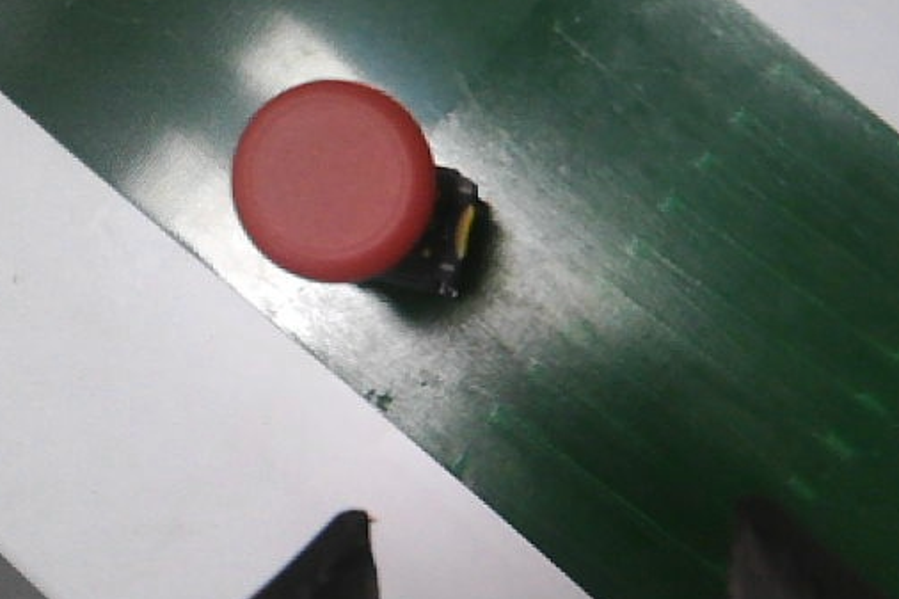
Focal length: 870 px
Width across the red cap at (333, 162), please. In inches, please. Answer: 1.5
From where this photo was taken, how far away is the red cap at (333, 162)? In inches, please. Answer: 6.7
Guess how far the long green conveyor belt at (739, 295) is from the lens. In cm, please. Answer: 23.1
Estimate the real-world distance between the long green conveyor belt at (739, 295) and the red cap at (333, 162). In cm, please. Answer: 11.3
